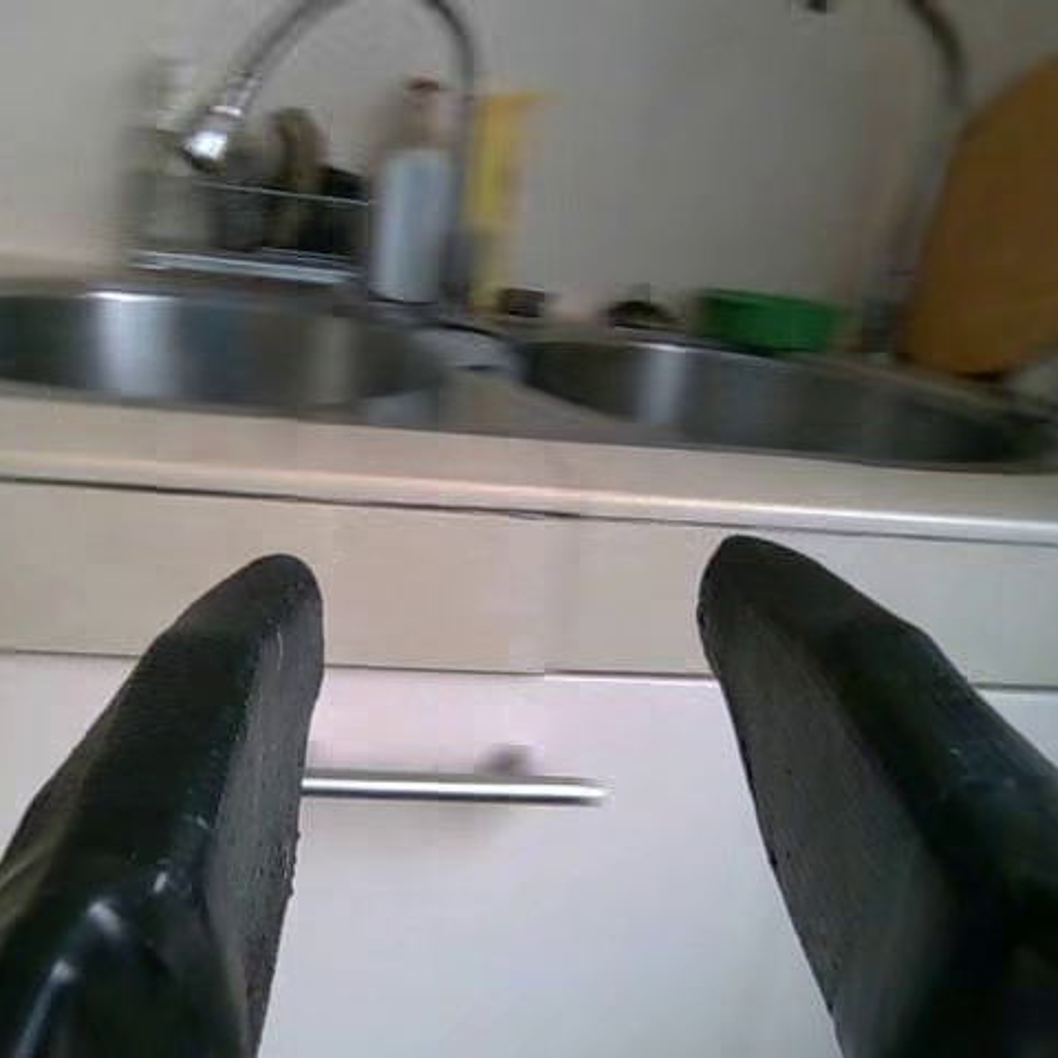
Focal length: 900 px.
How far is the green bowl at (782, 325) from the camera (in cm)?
83.0
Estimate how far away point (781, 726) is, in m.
0.083
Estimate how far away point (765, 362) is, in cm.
83.2
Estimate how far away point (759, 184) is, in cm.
89.8
